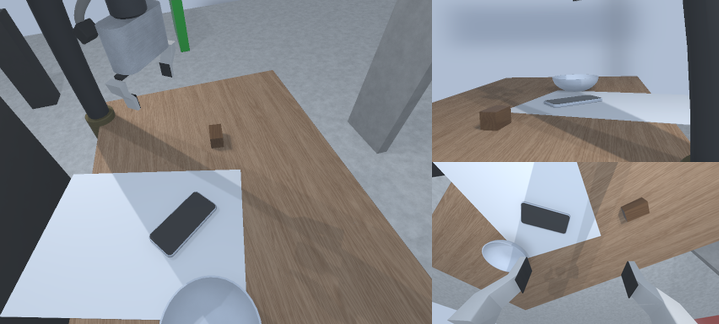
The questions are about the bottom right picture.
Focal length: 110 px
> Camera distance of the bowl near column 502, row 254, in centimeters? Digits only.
45.3
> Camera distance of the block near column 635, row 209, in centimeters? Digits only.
29.5
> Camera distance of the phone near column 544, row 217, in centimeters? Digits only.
34.7
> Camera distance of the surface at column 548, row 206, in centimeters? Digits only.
33.3
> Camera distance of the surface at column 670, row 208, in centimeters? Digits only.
32.6
